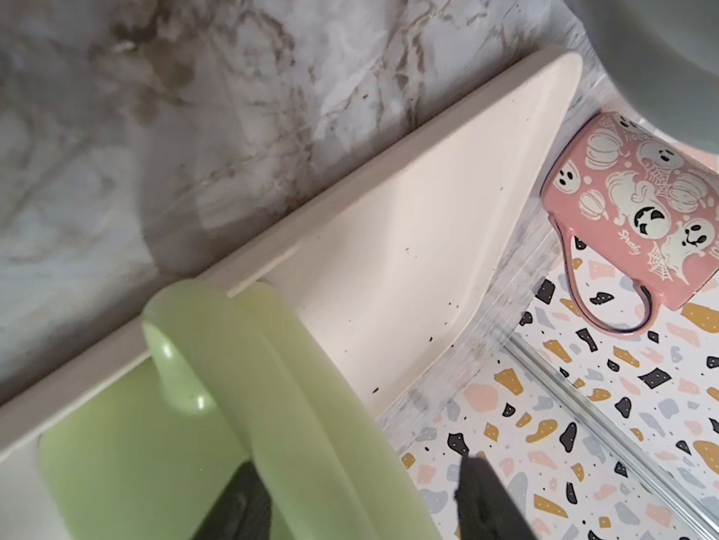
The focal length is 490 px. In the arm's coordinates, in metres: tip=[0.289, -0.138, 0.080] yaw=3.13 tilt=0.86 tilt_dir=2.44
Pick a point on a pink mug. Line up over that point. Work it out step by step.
Pink mug: at (663, 217)
Spot straight below the gripper: (171, 238)
Offset right in the picture ≈ 0.253 m
Offset up in the picture ≈ -0.155 m, ignoring height (the point only appears above the landing spot because of the viewpoint)
Picture right, in the arm's axes = (cos(yaw), sin(yaw)) = (cos(3.13), sin(3.13)) = (-1.000, 0.012)
Picture up, in the arm's axes = (-sin(yaw), cos(yaw)) = (-0.012, -1.000)
Move = offset right × picture right + offset up × picture up = 0.253 × (-1.000, 0.012) + (-0.155) × (-0.012, -1.000) = (-0.251, 0.158) m
Target = tip + move = (0.289, -0.138) + (-0.251, 0.158) = (0.038, 0.020) m
Distance to move = √((-0.251)² + 0.158²) = 0.297 m
Already lined up (within 0.02 m)? 0.297 ≥ 0.02, so no
